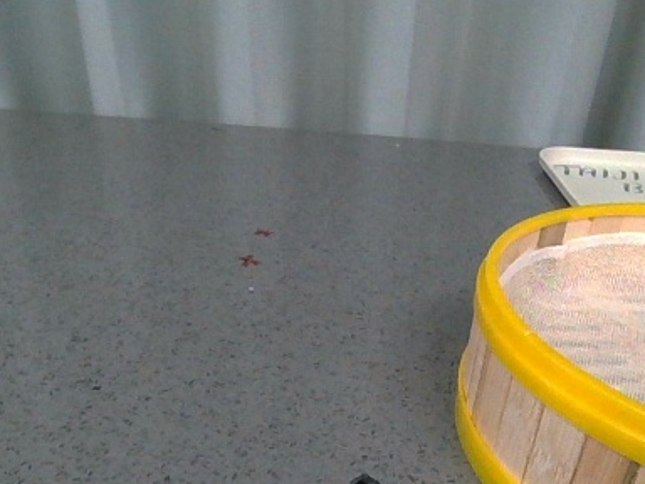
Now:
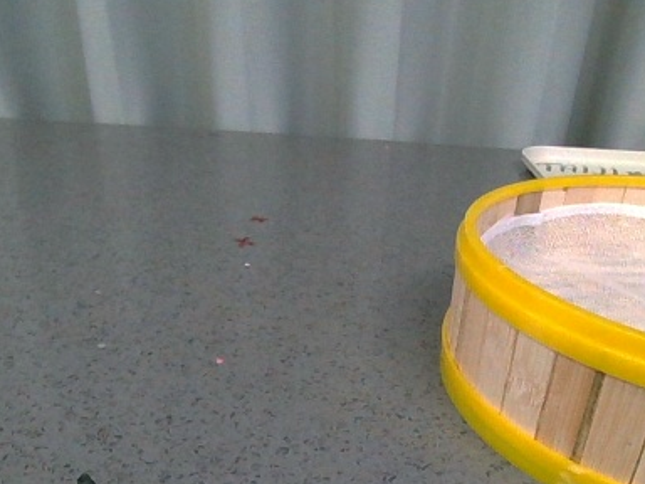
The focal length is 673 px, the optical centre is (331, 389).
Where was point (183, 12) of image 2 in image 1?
[187, 0]
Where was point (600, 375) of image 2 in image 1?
[635, 465]
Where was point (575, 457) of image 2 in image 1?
out of view
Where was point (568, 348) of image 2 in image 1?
[600, 433]
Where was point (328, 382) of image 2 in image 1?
[336, 435]
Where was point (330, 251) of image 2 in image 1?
[338, 271]
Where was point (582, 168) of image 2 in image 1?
[601, 173]
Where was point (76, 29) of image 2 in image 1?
[74, 17]
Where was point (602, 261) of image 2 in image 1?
[627, 296]
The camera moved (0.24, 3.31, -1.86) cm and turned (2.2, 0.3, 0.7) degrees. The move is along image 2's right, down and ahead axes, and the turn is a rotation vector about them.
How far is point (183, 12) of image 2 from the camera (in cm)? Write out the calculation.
Same point in image 1: (187, 0)
Lens distortion: small
Without the rotation = (187, 0) rotated by (-2.2, -0.3, -0.7) degrees = (182, 35)
Shift in y = 35 - 12 = 23 px
Pixels from centre = 35 - 389 = -354 px
Depth = (focal length * move down - pixels from centre * move ahead) / shift = (673 * 3.31 - (-354) * (-1.86)) / 23 = (2227.63 - 658.44) / 23 = 1569.19 / 23 = 68.2 cm
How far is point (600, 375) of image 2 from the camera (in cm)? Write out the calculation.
Same point in image 1: (635, 465)
Lens distortion: small
Without the rotation = (635, 465) rotated by (-2.2, -0.3, -0.7) degrees = (633, 487)
Shift in y = 487 - 375 = 112 px
Pixels from centre = 487 - 389 = 98 px
Depth = (focal length * move down - pixels from centre * move ahead) / shift = (673 * 3.31 - 98 * (-1.86)) / 112 = (2227.63 - (-182.28)) / 112 = 2409.91 / 112 = 21.5 cm
